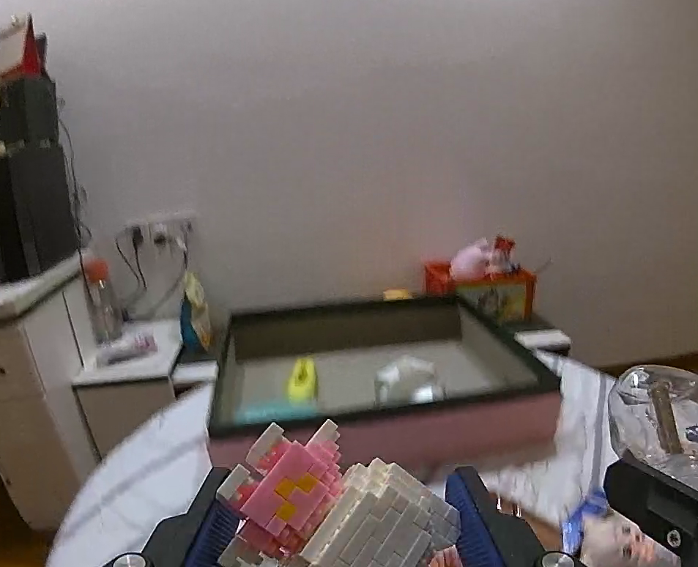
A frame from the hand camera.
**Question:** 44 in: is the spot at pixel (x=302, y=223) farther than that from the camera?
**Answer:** Yes

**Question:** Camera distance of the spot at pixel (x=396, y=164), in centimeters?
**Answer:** 140.3 cm

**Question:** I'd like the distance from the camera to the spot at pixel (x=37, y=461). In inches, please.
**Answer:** 36.4 in

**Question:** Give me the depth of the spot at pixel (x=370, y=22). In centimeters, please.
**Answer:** 126.4 cm

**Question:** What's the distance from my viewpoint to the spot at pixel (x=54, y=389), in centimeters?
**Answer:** 94.2 cm

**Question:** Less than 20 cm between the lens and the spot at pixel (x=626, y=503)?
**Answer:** Yes

